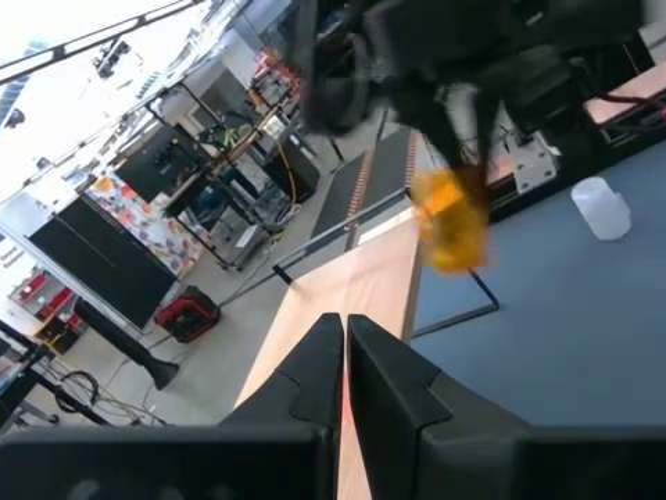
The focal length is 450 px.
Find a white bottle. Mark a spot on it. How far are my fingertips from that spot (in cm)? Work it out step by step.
Where the fingertips would meet: at (345, 332), depth ≈ 11.0 cm
White bottle: at (600, 203), depth ≈ 43.2 cm
Forward = object depth − fingertip depth = 43.2 − 11.0 = 32.2 cm
Right of the fingertips ≈ 27.8 cm
Down from the fingertips ≈ -6.8 cm
Total distance = √(forward² + right² + down²) = √(32.2² + 27.8² + (-6.8)²) = 43.1 cm
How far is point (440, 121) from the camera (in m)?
0.267
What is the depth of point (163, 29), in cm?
421.5
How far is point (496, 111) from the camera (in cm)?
25.7
